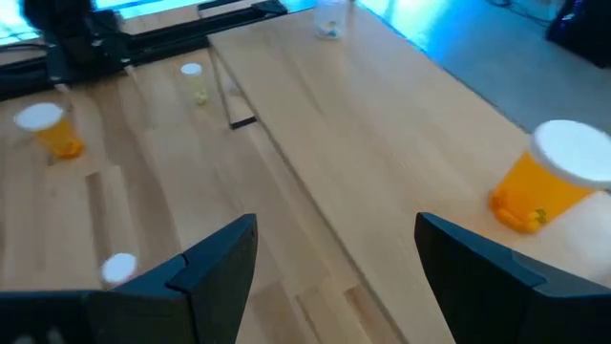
**Would you say the white cap is left or right of the gripper?**
right

**Advance the TCP 6.2 inches along its approach direction: would it remain short of the white cap?**
No

